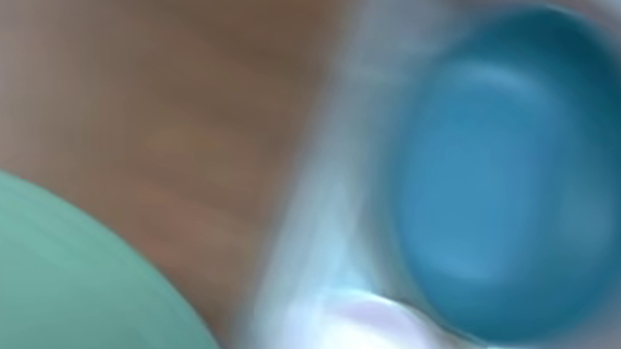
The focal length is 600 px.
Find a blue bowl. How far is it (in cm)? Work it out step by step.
Pixel: (519, 189)
Endpoints: (471, 335), (577, 17)
Apparent size = √((577 - 471)² + (335 - 17)²) = 335 px
Real size ≈ 20.5 cm
Depth = focal length × real size / apparent size = 600 × 20.5 / 335 = 36.7 cm
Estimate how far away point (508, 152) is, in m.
0.39
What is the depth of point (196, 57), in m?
0.36
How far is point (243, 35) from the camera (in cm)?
36.6
